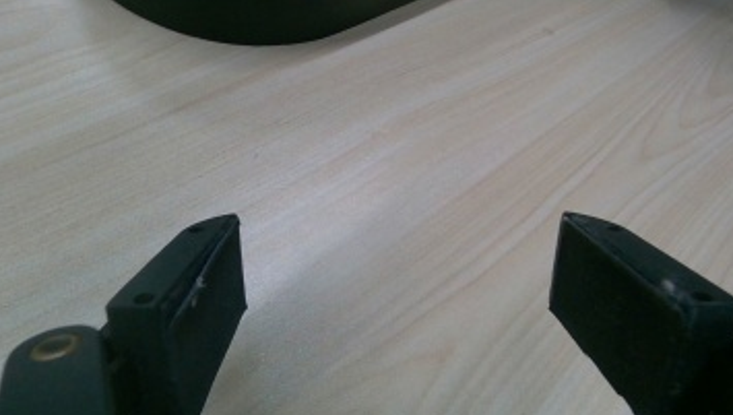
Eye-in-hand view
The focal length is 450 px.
depth difference (pixel (568, 25) farther than pixel (690, 228)) = 50 mm
camera-to-pixel (432, 248) distance = 157 mm
Euclidean pixel (568, 25)–pixel (494, 174) = 121 mm
depth difference (pixel (494, 174) farther than pixel (554, 385)) = 36 mm
pixel (610, 209) z-depth = 187 mm
pixel (554, 385) → pixel (690, 228) length = 105 mm
camera-to-pixel (447, 129) distance = 185 mm
